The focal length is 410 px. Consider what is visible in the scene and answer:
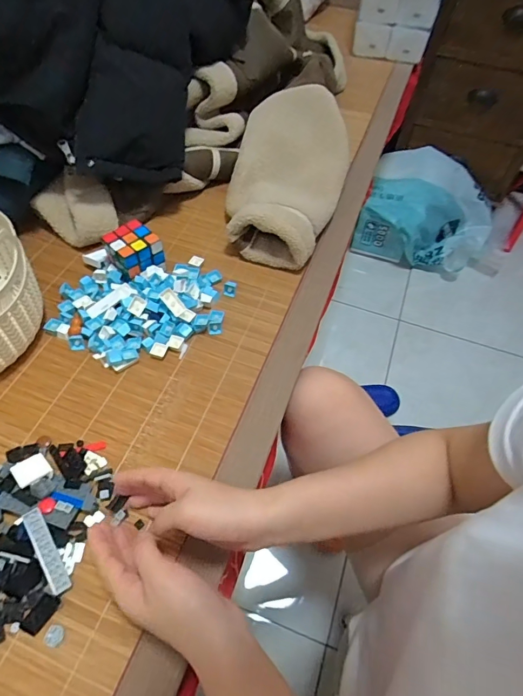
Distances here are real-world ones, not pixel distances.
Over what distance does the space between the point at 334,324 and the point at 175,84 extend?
0.733 m

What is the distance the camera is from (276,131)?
0.717 metres

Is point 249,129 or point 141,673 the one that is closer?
point 141,673

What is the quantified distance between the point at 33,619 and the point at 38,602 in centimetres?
1.3

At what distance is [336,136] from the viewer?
75.3cm

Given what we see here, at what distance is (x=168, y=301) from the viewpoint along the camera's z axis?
54.6 centimetres

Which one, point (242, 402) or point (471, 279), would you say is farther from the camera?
point (471, 279)

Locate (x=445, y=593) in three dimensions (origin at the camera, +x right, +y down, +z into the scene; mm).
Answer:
(124, 166, 280)

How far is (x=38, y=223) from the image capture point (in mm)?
648

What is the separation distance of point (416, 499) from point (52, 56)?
676 mm

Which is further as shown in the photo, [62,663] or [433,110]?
[433,110]

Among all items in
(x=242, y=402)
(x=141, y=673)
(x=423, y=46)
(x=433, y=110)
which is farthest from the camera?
(x=433, y=110)

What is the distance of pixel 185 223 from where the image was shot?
2.226ft

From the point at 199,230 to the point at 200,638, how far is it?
55.1 cm

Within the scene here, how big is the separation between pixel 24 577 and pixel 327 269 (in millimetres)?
523

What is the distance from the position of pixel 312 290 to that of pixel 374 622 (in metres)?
0.414

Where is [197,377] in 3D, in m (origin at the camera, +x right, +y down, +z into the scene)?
(-0.079, 0.037, 0.514)

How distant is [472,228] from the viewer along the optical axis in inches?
53.40

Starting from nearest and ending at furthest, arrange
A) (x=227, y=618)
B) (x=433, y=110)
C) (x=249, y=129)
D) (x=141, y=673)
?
(x=227, y=618), (x=141, y=673), (x=249, y=129), (x=433, y=110)

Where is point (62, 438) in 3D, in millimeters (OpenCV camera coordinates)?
(-221, 101, 461)

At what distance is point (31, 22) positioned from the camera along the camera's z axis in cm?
51.3

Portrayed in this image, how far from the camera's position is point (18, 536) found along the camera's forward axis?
0.389 metres

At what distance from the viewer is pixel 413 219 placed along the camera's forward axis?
1181 mm
